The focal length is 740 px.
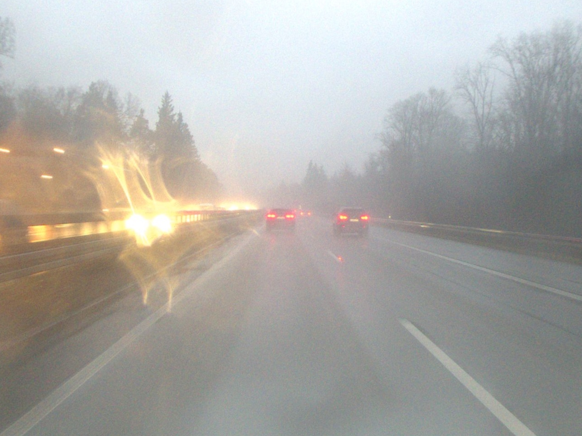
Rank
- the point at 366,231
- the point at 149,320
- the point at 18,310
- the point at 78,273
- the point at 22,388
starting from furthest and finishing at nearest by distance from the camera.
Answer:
the point at 366,231 → the point at 78,273 → the point at 149,320 → the point at 18,310 → the point at 22,388

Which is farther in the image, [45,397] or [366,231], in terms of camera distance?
[366,231]

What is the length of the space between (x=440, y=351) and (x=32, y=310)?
486cm

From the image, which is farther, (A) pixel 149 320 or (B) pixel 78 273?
(B) pixel 78 273

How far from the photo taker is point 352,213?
41.8 meters

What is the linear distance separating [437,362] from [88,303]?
215 inches

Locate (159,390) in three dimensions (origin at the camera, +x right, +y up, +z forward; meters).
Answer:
(-1.13, -1.41, 6.34)

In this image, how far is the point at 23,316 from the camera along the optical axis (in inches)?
341

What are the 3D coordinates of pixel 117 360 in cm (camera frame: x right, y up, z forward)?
(-175, -137, 748)

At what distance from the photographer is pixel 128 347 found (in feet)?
26.8

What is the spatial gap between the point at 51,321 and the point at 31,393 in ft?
10.2

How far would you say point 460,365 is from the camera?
750 centimetres

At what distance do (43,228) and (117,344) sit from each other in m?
3.98

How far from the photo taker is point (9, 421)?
5344 millimetres

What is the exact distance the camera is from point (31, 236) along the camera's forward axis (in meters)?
11.6

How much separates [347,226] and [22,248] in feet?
106

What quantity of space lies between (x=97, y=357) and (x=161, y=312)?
3410mm

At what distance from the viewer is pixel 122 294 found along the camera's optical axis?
12.2 metres

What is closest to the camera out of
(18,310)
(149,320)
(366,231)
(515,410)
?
(515,410)

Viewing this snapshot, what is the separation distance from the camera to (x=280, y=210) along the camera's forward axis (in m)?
46.1

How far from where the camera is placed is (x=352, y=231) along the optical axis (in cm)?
4196

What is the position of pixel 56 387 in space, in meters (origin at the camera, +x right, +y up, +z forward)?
(-1.98, -1.37, 6.27)
